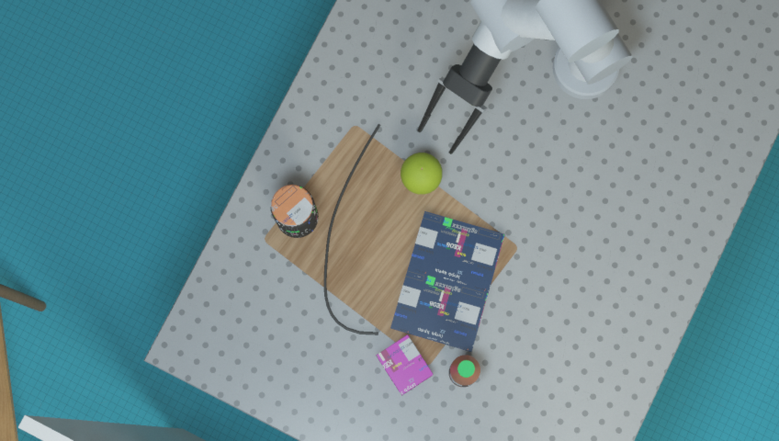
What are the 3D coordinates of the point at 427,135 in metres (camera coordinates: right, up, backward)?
(0.074, 0.164, -2.578)

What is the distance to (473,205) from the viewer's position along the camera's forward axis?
2.554 m

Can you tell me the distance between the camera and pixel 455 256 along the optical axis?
2.523 m

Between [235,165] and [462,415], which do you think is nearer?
[462,415]

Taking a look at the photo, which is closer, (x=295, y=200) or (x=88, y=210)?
(x=295, y=200)

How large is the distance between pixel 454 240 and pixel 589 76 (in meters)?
0.398

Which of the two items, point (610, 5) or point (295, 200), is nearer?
point (295, 200)

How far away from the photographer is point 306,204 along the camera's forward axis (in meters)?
2.415

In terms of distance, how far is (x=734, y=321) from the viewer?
3409mm

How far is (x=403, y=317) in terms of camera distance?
2.504 metres

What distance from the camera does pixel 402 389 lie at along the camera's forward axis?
2464mm

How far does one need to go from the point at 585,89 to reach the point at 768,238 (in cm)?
111.6

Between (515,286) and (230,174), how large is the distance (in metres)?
1.189

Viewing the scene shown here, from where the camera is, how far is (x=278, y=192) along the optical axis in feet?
7.938

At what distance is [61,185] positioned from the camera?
348.6cm

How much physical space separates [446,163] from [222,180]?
1067 mm

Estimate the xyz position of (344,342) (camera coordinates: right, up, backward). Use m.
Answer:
(-0.086, -0.230, -2.512)
